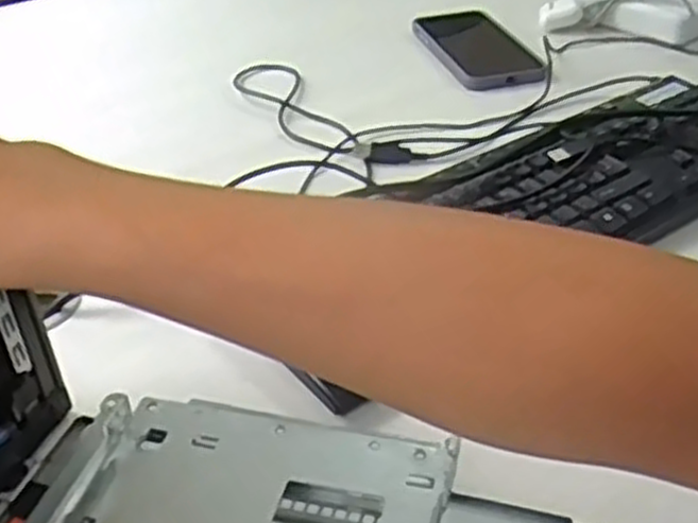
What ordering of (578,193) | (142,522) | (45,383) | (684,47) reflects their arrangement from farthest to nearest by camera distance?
(684,47), (578,193), (45,383), (142,522)

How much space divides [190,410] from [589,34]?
2.111 ft

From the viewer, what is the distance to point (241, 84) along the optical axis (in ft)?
2.487

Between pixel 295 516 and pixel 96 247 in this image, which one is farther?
pixel 295 516

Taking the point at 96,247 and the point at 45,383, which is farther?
the point at 45,383

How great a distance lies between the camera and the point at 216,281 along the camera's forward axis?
0.808ft

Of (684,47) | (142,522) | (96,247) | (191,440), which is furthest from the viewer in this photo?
(684,47)

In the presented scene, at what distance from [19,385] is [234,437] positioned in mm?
118

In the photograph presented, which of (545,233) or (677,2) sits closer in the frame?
(545,233)

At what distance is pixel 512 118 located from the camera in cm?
70.1

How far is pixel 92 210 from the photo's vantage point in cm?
24.1

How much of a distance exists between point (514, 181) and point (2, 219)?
0.395 meters

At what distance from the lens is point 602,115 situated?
644mm

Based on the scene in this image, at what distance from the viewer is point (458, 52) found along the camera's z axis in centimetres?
80.1

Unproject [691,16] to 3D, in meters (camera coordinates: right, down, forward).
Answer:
(0.334, -0.240, 0.819)

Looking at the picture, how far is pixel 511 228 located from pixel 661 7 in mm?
674

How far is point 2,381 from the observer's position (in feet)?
1.311

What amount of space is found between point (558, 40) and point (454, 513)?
58.6cm

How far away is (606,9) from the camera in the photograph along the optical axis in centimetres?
86.1

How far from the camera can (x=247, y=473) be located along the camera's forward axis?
35.0 centimetres

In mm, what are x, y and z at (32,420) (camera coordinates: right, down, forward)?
(-158, 80, 426)

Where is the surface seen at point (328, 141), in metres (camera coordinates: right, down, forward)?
(-0.016, -0.096, 0.680)

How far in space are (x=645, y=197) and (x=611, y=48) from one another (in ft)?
1.078
